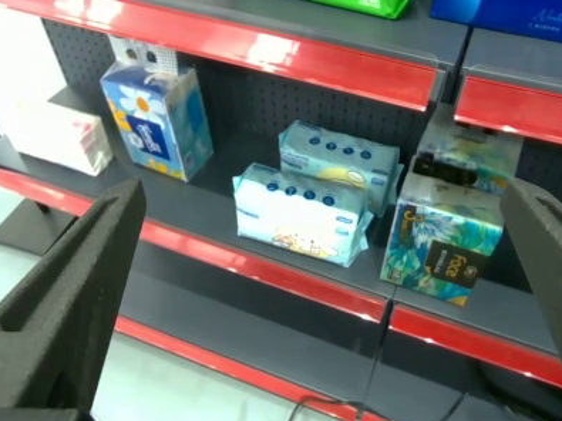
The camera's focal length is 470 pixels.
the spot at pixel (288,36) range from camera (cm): 44.1
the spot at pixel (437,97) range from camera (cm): 41.4
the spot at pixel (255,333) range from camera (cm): 104.2
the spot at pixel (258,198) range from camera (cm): 70.7
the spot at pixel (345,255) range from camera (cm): 70.7
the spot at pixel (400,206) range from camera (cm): 58.4
